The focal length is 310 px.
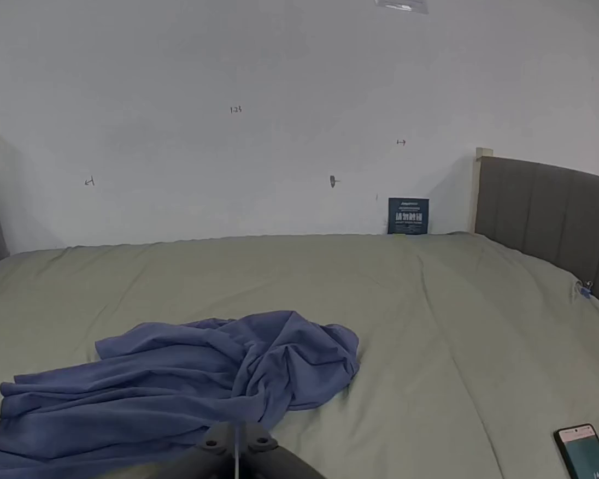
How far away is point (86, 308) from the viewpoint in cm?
53.7

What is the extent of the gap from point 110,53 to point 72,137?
38.9cm

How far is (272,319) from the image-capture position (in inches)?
17.24

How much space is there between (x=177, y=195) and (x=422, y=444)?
44.43 inches

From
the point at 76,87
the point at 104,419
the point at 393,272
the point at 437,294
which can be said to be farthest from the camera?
the point at 76,87

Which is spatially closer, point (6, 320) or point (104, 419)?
point (104, 419)

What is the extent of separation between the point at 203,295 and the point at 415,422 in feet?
1.537

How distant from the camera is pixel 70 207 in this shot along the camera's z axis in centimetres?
110.6

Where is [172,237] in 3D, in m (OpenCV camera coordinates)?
(-0.504, -0.019, 1.177)

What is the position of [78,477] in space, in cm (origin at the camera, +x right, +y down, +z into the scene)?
(-21.5, 23.5, 18.9)

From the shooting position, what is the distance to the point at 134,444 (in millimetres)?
248

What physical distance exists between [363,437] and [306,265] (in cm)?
53.2

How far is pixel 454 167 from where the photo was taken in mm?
1180

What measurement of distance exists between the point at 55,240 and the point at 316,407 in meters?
1.416

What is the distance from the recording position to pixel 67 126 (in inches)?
39.99

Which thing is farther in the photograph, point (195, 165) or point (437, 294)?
point (195, 165)

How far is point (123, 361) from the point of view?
36.2 cm

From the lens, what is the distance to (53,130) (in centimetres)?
101.0

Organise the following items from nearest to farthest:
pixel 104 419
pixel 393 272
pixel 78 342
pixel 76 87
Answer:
pixel 104 419 → pixel 78 342 → pixel 393 272 → pixel 76 87

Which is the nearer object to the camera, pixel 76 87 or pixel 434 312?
pixel 434 312

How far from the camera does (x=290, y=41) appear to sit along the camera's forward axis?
102.3 cm

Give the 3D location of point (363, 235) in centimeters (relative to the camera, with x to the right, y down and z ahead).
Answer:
(22.8, -1.7, 110.0)

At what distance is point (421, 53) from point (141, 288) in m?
1.278
